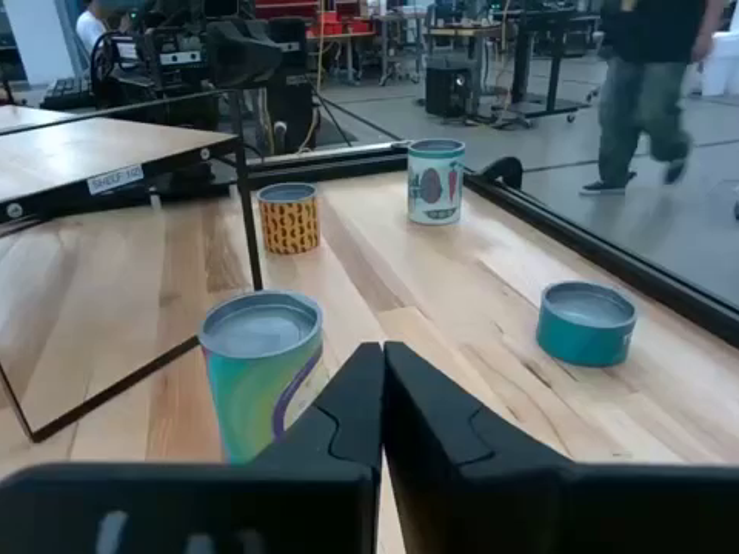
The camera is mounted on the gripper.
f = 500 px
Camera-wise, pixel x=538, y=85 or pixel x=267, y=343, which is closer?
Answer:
pixel x=267, y=343
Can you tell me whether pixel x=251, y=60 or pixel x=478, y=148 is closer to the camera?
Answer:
pixel x=251, y=60
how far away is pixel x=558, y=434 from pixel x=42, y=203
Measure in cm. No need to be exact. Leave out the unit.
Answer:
32
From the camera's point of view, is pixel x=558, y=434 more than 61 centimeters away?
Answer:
no
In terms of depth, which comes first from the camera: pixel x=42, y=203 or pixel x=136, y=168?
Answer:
pixel x=42, y=203
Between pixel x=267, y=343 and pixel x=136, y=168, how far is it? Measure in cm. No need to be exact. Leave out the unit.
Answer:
14
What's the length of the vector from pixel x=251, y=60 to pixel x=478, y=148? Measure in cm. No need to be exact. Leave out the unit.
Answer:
389
